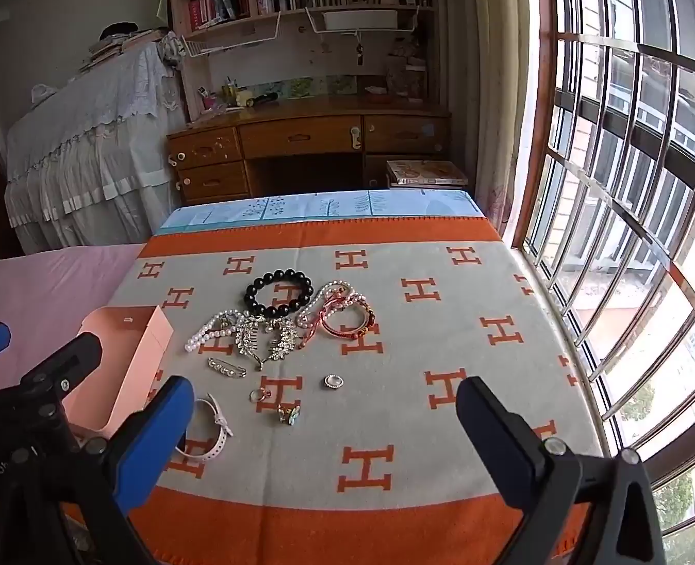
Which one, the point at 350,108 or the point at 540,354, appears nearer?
the point at 540,354

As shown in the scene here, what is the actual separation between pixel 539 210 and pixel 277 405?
1.034m

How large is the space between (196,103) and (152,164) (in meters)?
0.405

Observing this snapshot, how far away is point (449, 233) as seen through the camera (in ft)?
1.672

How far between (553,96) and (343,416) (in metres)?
1.016

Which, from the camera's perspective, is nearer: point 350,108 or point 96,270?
point 96,270

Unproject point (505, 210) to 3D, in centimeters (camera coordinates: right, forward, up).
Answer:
(44.5, 79.3, 20.2)

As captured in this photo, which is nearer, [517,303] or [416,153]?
[517,303]

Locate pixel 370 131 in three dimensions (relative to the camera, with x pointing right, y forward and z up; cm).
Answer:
(9.4, 110.3, 57.1)

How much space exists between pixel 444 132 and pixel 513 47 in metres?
0.572

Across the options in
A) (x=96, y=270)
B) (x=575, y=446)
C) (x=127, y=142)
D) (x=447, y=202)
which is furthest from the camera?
(x=127, y=142)

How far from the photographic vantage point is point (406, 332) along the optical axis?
0.359m

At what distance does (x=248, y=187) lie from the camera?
1.276m

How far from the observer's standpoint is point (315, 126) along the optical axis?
3.604 feet

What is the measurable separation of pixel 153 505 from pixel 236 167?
1260 mm

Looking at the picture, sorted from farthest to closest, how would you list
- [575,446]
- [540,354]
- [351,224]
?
1. [351,224]
2. [540,354]
3. [575,446]

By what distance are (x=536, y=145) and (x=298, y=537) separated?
108.6 cm

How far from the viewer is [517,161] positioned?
684 mm

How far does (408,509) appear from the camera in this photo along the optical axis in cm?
21.0

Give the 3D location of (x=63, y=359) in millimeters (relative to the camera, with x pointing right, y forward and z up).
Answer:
(-120, 90, -33)

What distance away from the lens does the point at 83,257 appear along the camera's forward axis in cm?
75.8

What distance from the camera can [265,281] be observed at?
43.0 cm

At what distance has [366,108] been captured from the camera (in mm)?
1080
